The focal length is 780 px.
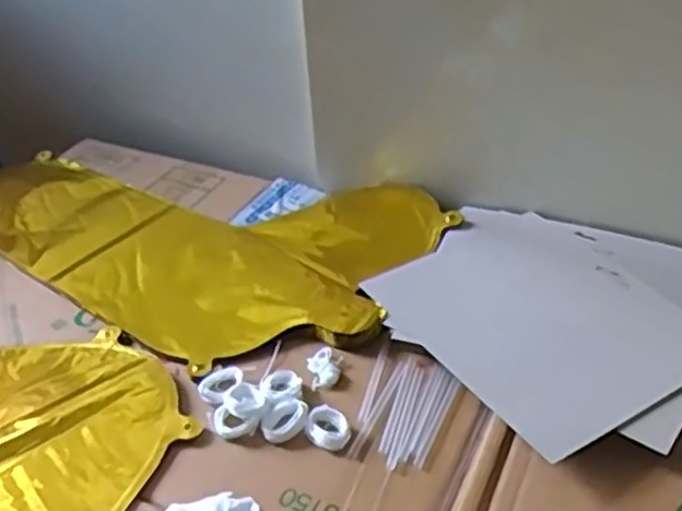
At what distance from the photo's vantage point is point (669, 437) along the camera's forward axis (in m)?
0.43

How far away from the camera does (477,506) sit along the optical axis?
1.395 feet

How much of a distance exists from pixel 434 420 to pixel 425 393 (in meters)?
0.02

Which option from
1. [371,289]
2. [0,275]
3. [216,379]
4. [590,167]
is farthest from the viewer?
[590,167]

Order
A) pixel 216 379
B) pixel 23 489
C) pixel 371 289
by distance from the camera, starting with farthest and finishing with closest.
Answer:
pixel 371 289 → pixel 216 379 → pixel 23 489

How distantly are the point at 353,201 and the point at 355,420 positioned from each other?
238 mm

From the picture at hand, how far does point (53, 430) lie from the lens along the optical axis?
0.47 metres

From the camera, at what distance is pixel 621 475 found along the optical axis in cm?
42.9

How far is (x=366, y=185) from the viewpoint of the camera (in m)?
0.67

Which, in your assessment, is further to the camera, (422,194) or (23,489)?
(422,194)

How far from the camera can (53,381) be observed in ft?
1.66

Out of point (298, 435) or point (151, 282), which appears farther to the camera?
point (151, 282)

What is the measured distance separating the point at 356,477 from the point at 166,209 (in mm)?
327

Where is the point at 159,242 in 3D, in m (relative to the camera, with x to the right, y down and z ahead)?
(-0.144, -0.010, 0.627)

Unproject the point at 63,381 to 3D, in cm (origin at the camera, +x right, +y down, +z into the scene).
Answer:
(-17.7, 8.1, 50.5)

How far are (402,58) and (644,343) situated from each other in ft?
0.98

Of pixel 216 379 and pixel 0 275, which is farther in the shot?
pixel 0 275

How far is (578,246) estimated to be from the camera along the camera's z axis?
585 mm

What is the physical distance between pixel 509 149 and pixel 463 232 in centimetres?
13.0

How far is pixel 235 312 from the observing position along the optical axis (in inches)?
21.70

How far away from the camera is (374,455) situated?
45.4cm

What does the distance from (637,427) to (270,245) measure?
309mm

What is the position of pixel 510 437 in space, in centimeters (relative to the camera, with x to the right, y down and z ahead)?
(10.2, 10.9, 46.1)
